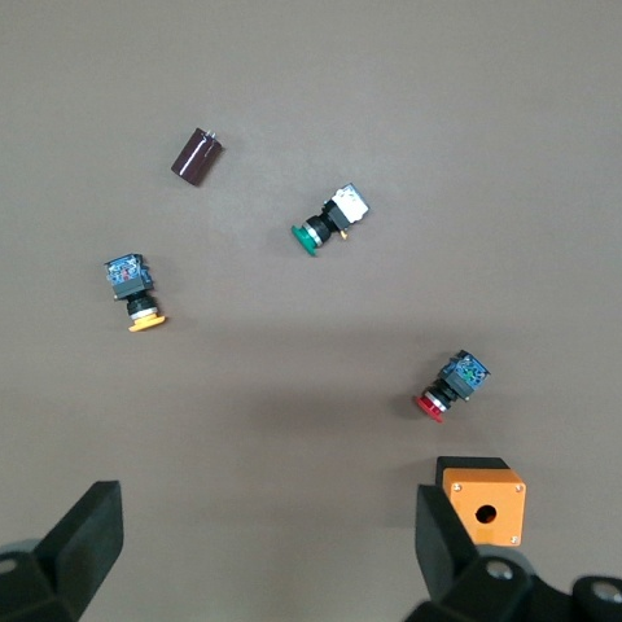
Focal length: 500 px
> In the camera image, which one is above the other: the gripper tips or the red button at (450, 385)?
In the camera image, the red button at (450, 385) is above the gripper tips.
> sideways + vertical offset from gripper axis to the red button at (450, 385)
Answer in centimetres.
It's 16.8 centimetres right and 6.0 centimetres down in the gripper's frame.
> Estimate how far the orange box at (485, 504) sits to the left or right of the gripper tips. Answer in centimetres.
Should be 20.1 centimetres right.
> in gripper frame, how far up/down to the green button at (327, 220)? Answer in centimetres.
It's 11.3 centimetres up in the gripper's frame.
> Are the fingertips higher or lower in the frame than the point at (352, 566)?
The fingertips are higher in the frame.
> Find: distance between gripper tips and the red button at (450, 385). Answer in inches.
Approximately 16.0 inches.
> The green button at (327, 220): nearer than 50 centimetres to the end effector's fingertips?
yes
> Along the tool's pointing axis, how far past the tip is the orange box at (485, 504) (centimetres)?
33.6 centimetres forward.
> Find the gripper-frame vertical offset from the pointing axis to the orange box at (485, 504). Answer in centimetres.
The TCP, moving up or down in the gripper's own frame to center on the orange box at (485, 504), needs to go 18.1 centimetres down.
